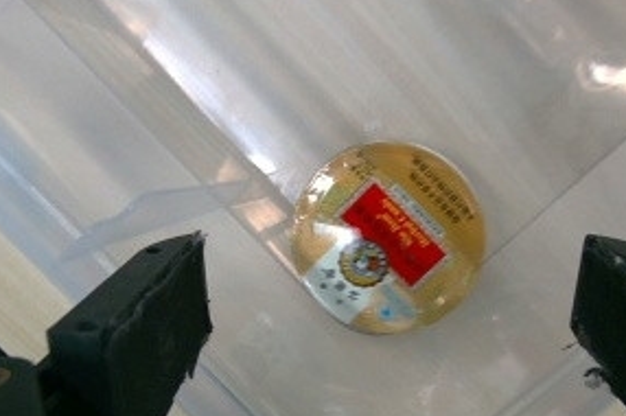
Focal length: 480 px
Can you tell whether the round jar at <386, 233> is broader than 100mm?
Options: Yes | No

No

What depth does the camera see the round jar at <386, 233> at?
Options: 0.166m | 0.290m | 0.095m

0.166m

